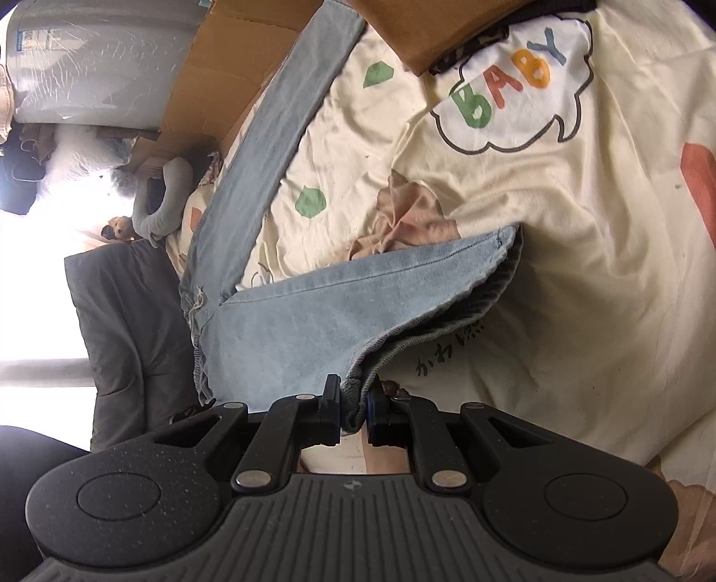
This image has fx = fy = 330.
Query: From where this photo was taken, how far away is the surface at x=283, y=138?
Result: The surface at x=283, y=138 is at a depth of 0.524 meters.
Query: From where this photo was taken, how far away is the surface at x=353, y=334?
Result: The surface at x=353, y=334 is at a depth of 0.383 meters.
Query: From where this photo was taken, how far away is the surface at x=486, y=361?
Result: The surface at x=486, y=361 is at a depth of 0.257 meters.
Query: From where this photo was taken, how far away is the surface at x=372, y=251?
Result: The surface at x=372, y=251 is at a depth of 0.356 meters.
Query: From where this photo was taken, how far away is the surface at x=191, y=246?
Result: The surface at x=191, y=246 is at a depth of 0.869 meters.
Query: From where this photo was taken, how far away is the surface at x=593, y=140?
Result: The surface at x=593, y=140 is at a depth of 0.169 meters.
